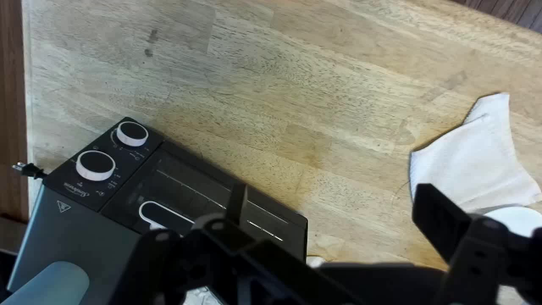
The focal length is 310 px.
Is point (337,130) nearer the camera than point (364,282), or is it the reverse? Point (364,282)
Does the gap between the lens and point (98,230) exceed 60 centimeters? No
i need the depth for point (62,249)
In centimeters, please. 38.0 centimeters
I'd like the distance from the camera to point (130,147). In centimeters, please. 45.2 centimeters
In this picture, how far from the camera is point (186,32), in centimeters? 46.8 centimeters
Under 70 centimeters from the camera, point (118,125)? Yes
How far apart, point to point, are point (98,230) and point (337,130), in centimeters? 36.8 centimeters
